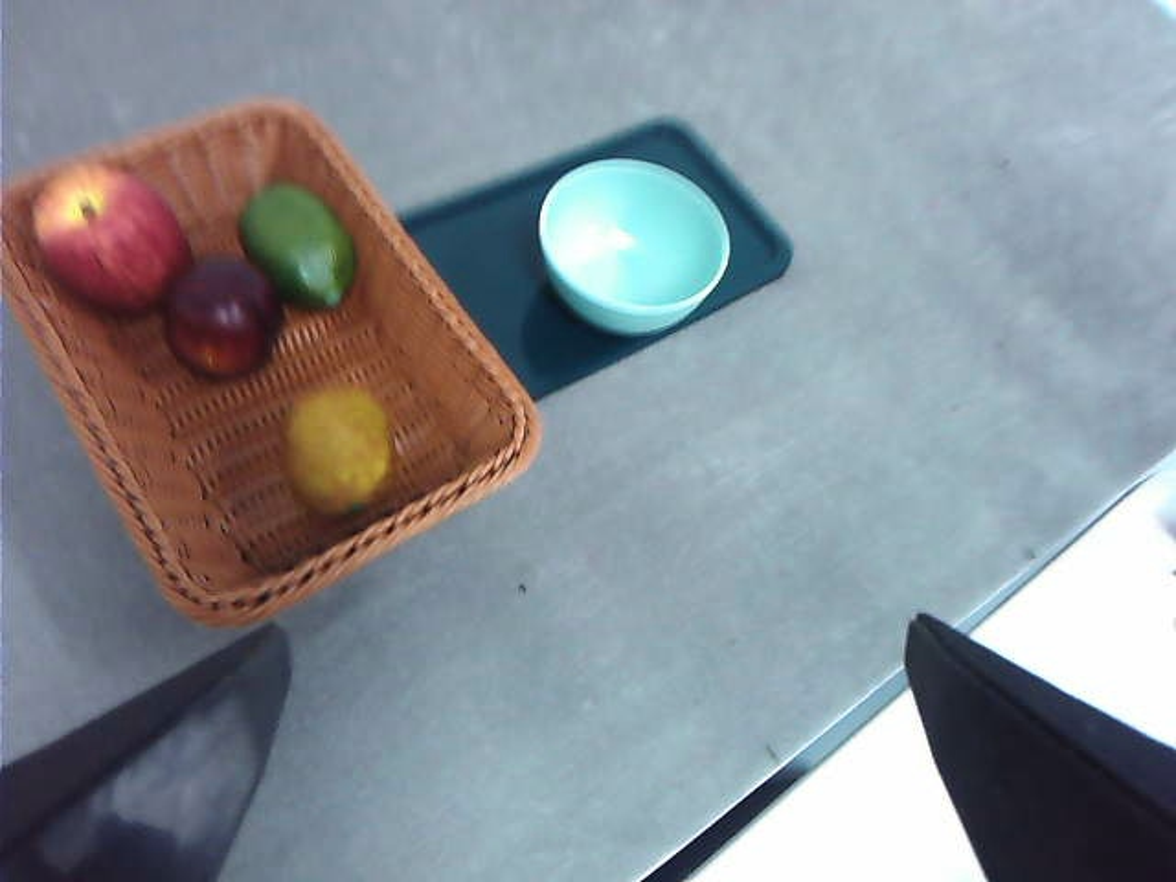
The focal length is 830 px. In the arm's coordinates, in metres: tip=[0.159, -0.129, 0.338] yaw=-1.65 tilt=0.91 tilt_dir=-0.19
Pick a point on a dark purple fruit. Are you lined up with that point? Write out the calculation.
Dark purple fruit: at (223, 315)
Spot straight below the gripper: (510, 854)
Error right in the picture ≈ -0.165 m
Error up in the picture ≈ 0.244 m
Picture right, in the arm's axes = (cos(yaw), sin(yaw)) = (cos(-1.65), sin(-1.65)) = (-0.079, -0.997)
Picture up, in the arm's axes = (-sin(yaw), cos(yaw)) = (0.997, -0.079)
Move = error right * picture right + error up * picture up = -0.165 * (-0.079, -0.997) + 0.244 * (0.997, -0.079) = (0.256, 0.145) m
New position = tip + move = (0.159, -0.129) + (0.256, 0.145) = (0.415, 0.016) m
Distance to move = sqrt(0.256^2 + 0.145^2) = 0.294 m
Lined up (within 0.02 m)? 0.294 >= 0.02, so no
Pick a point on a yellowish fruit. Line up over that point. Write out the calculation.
Yellowish fruit: at (340, 447)
Spot straight below the gripper: (510, 854)
Error right in the picture ≈ -0.097 m
Error up in the picture ≈ 0.177 m
Picture right, in the arm's axes = (cos(yaw), sin(yaw)) = (cos(-1.65), sin(-1.65)) = (-0.079, -0.997)
Picture up, in the arm's axes = (-sin(yaw), cos(yaw)) = (0.997, -0.079)
Move = error right * picture right + error up * picture up = -0.097 * (-0.079, -0.997) + 0.177 * (0.997, -0.079) = (0.184, 0.083) m
New position = tip + move = (0.159, -0.129) + (0.184, 0.083) = (0.343, -0.046) m
Distance to move = sqrt(0.184^2 + 0.083^2) = 0.202 m
Lined up to begin with (within 0.02 m)? 0.202 >= 0.02, so no
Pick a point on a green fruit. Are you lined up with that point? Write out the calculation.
Green fruit: at (298, 245)
Spot straight below the gripper: (510, 854)
Error right in the picture ≈ -0.137 m
Error up in the picture ≈ 0.297 m
Picture right, in the arm's axes = (cos(yaw), sin(yaw)) = (cos(-1.65), sin(-1.65)) = (-0.079, -0.997)
Picture up, in the arm's axes = (-sin(yaw), cos(yaw)) = (0.997, -0.079)
Move = error right * picture right + error up * picture up = -0.137 * (-0.079, -0.997) + 0.297 * (0.997, -0.079) = (0.307, 0.113) m
New position = tip + move = (0.159, -0.129) + (0.307, 0.113) = (0.466, -0.016) m
Distance to move = sqrt(0.307^2 + 0.113^2) = 0.327 m
Lined up (within 0.02 m)? 0.327 >= 0.02, so no
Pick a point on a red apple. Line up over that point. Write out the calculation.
Red apple: at (107, 236)
Spot straight below the gripper: (510, 854)
Error right in the picture ≈ -0.226 m
Error up in the picture ≈ 0.276 m
Picture right, in the arm's axes = (cos(yaw), sin(yaw)) = (cos(-1.65), sin(-1.65)) = (-0.079, -0.997)
Picture up, in the arm's axes = (-sin(yaw), cos(yaw)) = (0.997, -0.079)
Move = error right * picture right + error up * picture up = -0.226 * (-0.079, -0.997) + 0.276 * (0.997, -0.079) = (0.293, 0.204) m
New position = tip + move = (0.159, -0.129) + (0.293, 0.204) = (0.452, 0.075) m
Distance to move = sqrt(0.293^2 + 0.204^2) = 0.357 m
Lined up to begin with (within 0.02 m)? 0.357 >= 0.02, so no
